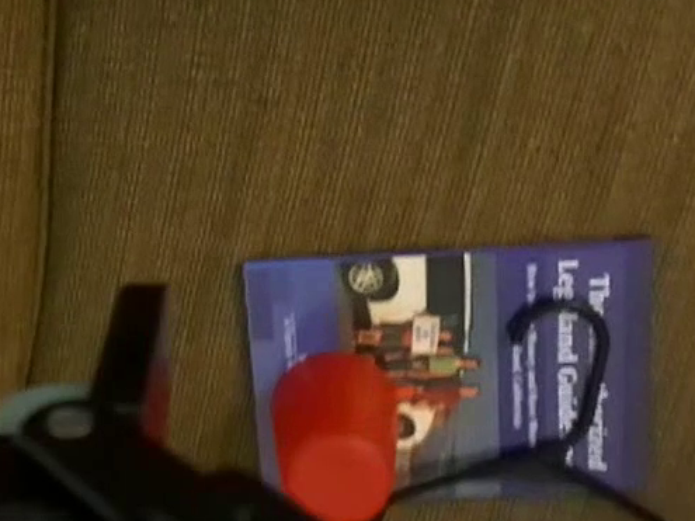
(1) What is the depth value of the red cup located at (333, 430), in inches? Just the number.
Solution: 21.0
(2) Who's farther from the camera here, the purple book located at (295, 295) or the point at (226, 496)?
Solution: purple book located at (295, 295)
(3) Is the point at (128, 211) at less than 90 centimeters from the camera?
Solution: Yes
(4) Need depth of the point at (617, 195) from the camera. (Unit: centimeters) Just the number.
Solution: 59.1
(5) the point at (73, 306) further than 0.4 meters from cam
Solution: Yes
